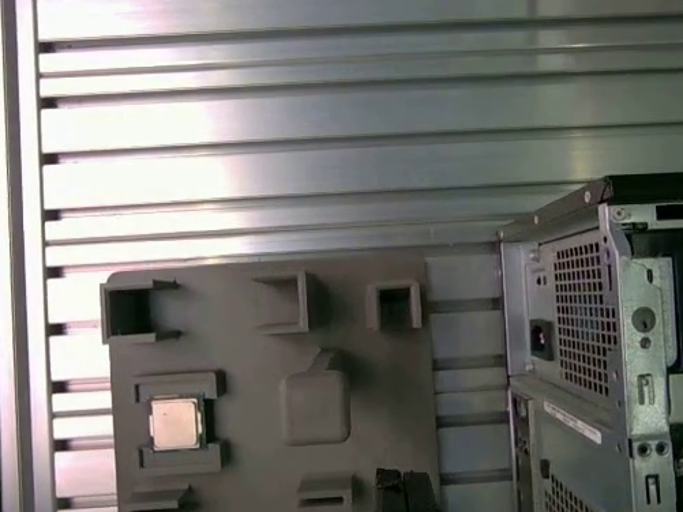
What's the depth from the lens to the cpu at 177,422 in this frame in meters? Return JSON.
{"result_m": 0.354}
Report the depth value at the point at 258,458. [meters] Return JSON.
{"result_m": 0.363}
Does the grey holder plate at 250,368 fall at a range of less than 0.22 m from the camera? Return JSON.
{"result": false}
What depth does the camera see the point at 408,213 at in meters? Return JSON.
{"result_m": 0.380}
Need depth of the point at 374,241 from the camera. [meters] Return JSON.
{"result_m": 0.380}
